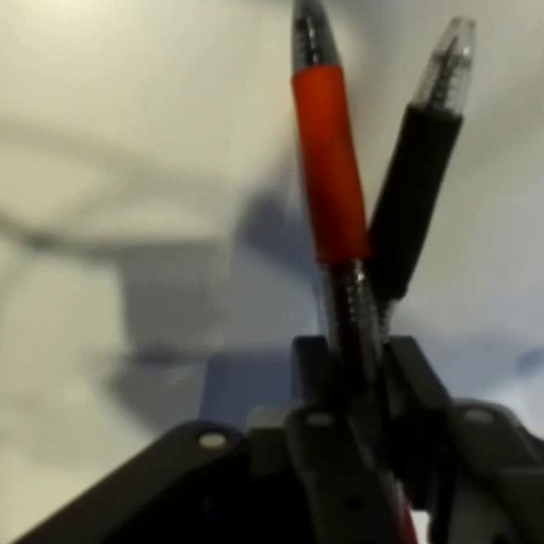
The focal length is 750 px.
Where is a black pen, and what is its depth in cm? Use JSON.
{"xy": [417, 190], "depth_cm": 14.8}
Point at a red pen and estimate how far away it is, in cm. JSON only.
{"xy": [333, 163], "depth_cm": 14.1}
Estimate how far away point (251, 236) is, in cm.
18.0
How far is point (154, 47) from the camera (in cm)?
16.0
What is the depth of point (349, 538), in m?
0.091
